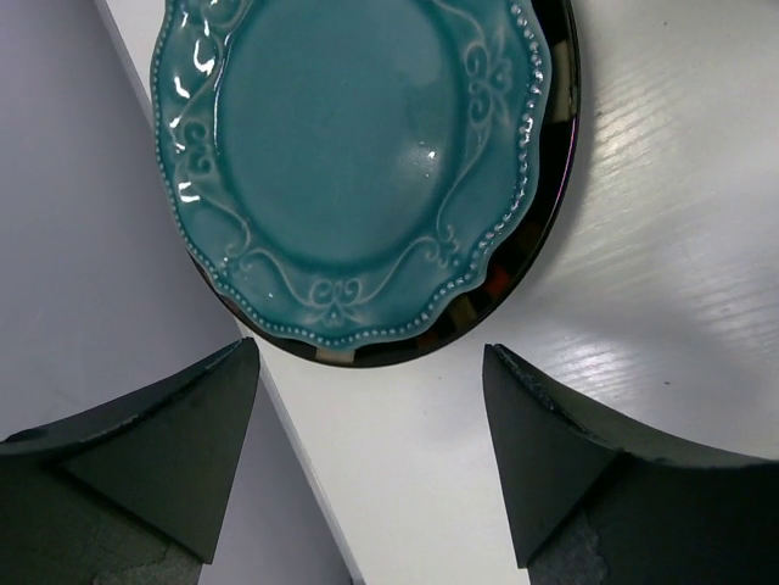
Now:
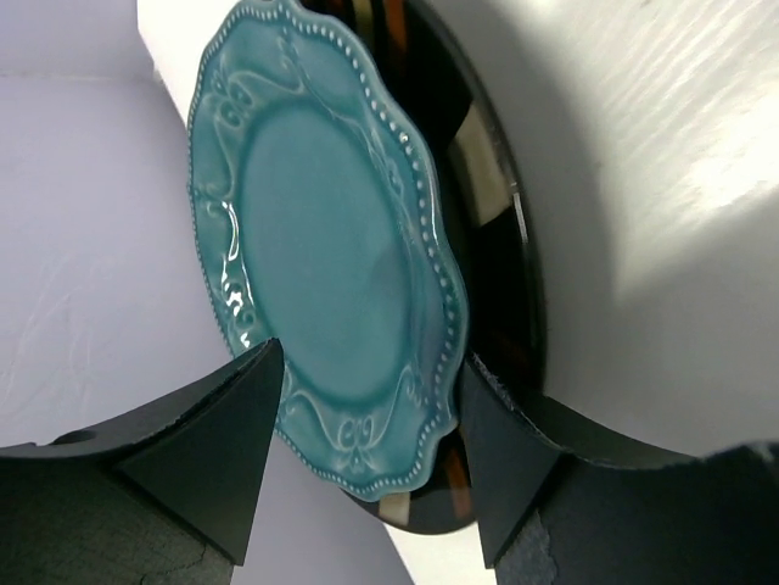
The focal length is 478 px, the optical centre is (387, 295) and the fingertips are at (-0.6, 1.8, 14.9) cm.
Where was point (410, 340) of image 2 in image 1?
[438, 213]
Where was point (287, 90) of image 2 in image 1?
out of view
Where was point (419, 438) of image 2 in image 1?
[435, 293]
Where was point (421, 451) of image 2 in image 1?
[433, 304]
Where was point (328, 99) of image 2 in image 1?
out of view
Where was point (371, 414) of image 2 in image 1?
[357, 278]
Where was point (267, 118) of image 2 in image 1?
out of view
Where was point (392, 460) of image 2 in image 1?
[387, 313]
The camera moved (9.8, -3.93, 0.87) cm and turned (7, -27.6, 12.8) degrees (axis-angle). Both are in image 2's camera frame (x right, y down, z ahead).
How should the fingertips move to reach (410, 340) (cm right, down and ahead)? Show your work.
Match in image 1: (438, 213)
Lens distortion: small
Corrected for the turn = (438, 213) rotated by (-7, 27.6, -12.8) degrees = (682, 224)
Disparity in x = 682 - 410 = 272 px
Pixels from centre = 682 - 387 = 295 px
Depth = (focal length * move right - pixels from centre * move ahead) / disparity = (478 * 9.8 - 295 * 0.87) / 272 = (4684.4 - 256.65) / 272 = 4427.75 / 272 = 16.3 cm
Right of the camera = (x - centre x) * depth / focal length = (410 - 387) * 16.3 / 478 = 0.8 cm
Down from the camera = (y - centre y) * depth / focal length = (340 - 295) * 16.3 / 478 = 1.5 cm
Offset = (right, down, depth) - fingertips = (0.8, 1.5, 16.3) - (-0.6, 1.8, 14.9) = (1.4, -0.3, 1.4) cm
Between the fingers? maybe
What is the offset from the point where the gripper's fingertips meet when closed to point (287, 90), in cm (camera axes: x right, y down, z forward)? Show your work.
Match in image 1: out of view, so can't triangulate
Depth by eye: about 17.5 cm
Right of the camera = (x - centre x) * depth / focal length = (287 - 387) * 17.5 / 478 = -3.7 cm
Down from the camera = (y - centre y) * depth / focal length = (90 - 295) * 17.5 / 478 = -7.5 cm
Offset = (right, down, depth) - fingertips = (-3.7, -7.5, 17.5) - (-0.6, 1.8, 14.9) = (-3.1, -9.3, 2.6) cm
Between the fingers? no
